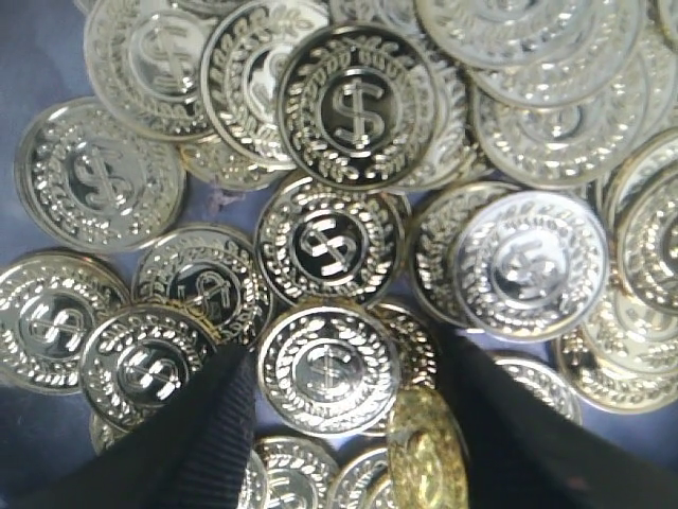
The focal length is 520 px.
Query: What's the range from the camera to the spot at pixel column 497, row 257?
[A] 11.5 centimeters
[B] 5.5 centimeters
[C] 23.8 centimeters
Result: [A] 11.5 centimeters
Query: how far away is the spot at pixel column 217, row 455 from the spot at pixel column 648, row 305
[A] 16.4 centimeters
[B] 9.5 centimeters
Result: [B] 9.5 centimeters
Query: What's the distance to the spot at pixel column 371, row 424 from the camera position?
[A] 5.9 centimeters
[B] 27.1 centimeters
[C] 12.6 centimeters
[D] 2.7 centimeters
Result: [C] 12.6 centimeters
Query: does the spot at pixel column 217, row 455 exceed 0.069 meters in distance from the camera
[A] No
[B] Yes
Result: [B] Yes
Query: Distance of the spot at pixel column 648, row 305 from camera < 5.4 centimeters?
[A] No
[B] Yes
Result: [A] No
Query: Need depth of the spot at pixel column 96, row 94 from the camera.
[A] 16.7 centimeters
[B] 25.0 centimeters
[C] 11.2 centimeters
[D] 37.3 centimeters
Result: [C] 11.2 centimeters
